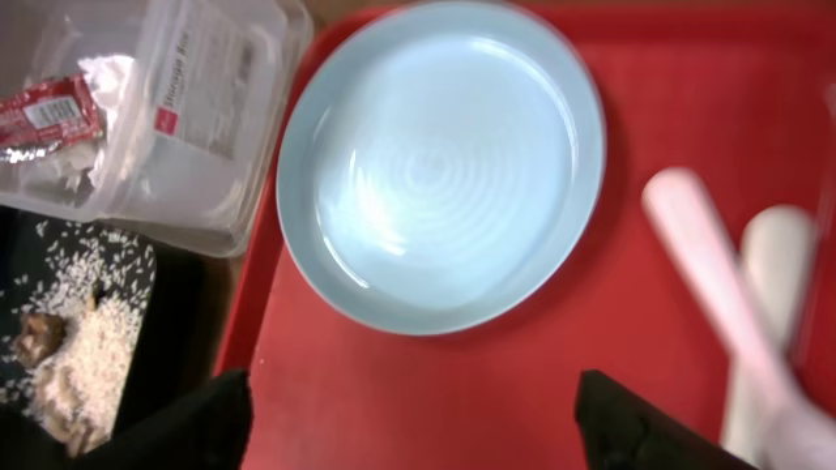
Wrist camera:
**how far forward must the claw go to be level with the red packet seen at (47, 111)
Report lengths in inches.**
Close to 10.0 in.

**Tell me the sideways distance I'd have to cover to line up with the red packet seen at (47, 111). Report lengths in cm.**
From here, 27.9 cm to the left.

